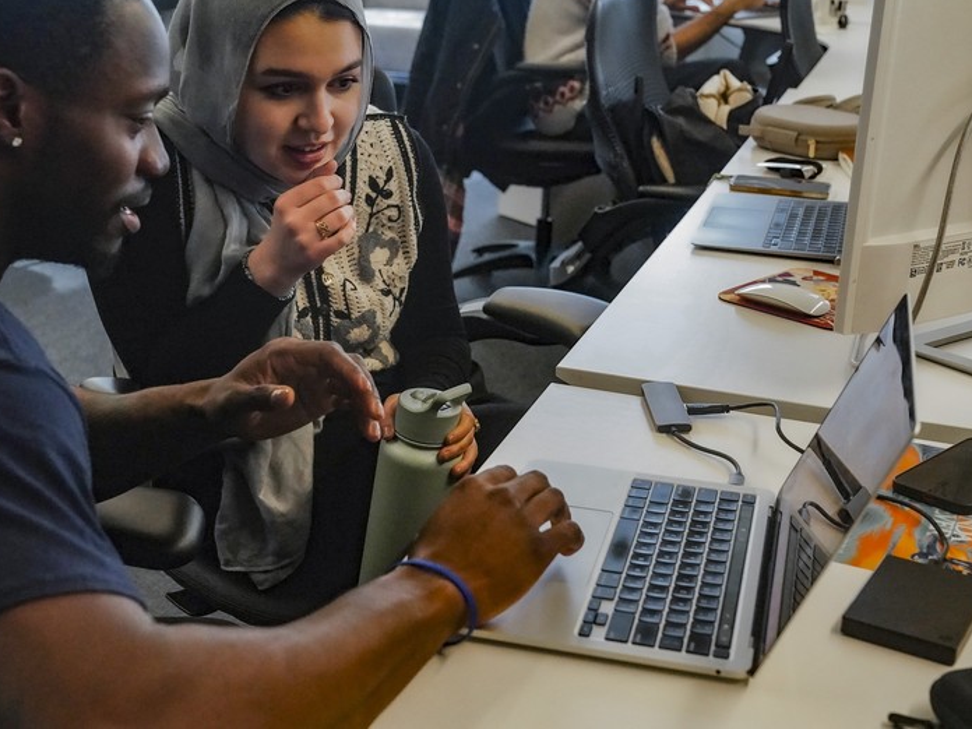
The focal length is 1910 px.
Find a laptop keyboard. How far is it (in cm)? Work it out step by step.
Pixel: (673, 569)
Edge pixels: (636, 644), (714, 489)
Size in pixels = sqrt((714 - 636)^2 + (644 - 489)^2) = 174 px
Real size: about 15.0 cm
Distance = focal length * real size / size in pixels = 1910 * 15.0 / 174 = 164.7 cm
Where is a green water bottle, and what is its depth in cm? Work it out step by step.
Pixel: (409, 475)
Edge pixels: (363, 583), (439, 391)
Size in pixels = sqrt((439 - 363)^2 + (583 - 391)^2) = 206 px
Real size: about 19.4 cm
Distance = focal length * real size / size in pixels = 1910 * 19.4 / 206 = 179.9 cm
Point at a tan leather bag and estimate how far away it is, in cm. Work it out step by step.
Pixel: (803, 130)
Edge pixels: (742, 126), (855, 133)
Size in pixels = sqrt((855 - 742)^2 + (133 - 126)^2) = 113 px
Real size: about 18.8 cm
Distance = focal length * real size / size in pixels = 1910 * 18.8 / 113 = 317.8 cm
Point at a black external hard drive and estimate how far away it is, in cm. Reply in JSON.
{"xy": [918, 609], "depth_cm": 160.2}
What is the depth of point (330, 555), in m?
2.154
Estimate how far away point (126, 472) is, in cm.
193.4
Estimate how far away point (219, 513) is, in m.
2.167
